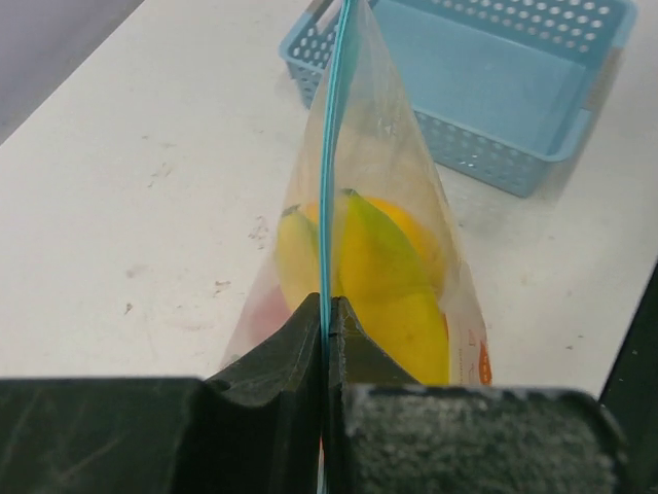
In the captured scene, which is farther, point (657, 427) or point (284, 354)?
point (657, 427)

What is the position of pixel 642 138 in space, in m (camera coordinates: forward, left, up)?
(0.457, -0.332, 0.115)

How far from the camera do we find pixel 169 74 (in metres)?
0.566

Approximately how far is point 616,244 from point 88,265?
53.7cm

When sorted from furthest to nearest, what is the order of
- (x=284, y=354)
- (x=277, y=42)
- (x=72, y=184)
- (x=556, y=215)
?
(x=277, y=42) → (x=72, y=184) → (x=556, y=215) → (x=284, y=354)

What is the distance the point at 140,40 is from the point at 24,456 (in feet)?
2.208

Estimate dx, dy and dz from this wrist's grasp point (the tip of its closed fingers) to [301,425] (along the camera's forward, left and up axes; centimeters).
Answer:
(-7.2, 0.5, -1.3)

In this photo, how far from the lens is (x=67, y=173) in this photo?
20.77 inches

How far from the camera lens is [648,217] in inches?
16.70

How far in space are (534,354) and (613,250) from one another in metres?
0.132

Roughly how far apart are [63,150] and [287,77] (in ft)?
0.925

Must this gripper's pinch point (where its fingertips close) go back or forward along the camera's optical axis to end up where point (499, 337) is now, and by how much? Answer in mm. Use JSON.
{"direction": "forward", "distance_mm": 250}

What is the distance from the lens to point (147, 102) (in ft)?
1.815

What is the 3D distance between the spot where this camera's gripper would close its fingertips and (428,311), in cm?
4.9

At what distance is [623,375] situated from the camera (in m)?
0.374

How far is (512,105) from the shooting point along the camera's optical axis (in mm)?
487

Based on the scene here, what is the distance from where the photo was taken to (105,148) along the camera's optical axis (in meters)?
0.535

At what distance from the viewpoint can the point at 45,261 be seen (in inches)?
19.15

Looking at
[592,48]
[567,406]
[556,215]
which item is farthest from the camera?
[592,48]

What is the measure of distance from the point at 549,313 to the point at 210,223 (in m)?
0.350

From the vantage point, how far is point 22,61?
56.9cm

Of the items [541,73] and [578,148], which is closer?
[578,148]

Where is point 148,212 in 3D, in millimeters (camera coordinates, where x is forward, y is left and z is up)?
(494, 197, 38)

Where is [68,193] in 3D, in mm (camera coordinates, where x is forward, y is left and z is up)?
(516, 297, 60)

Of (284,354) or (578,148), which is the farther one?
(578,148)

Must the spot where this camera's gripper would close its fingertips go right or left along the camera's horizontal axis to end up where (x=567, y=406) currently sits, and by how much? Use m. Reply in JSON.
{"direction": "right", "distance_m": 0.017}

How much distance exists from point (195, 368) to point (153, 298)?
0.087 m
